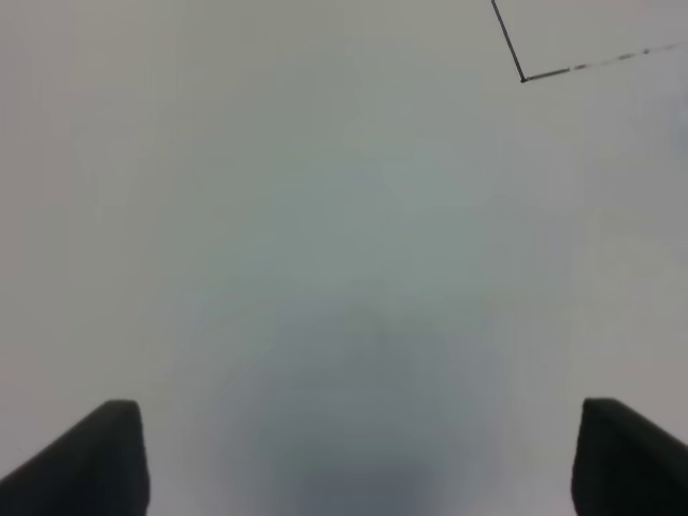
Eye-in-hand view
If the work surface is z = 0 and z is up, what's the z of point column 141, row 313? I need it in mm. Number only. 0
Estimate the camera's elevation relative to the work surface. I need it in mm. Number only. 425
